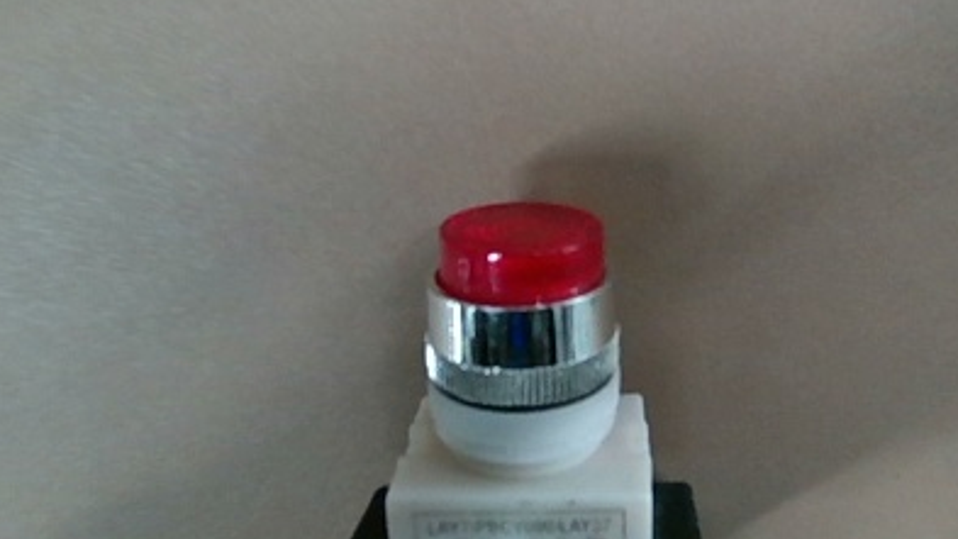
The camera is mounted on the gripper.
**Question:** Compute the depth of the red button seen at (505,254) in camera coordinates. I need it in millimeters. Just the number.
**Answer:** 125

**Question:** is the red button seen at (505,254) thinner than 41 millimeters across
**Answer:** Yes.

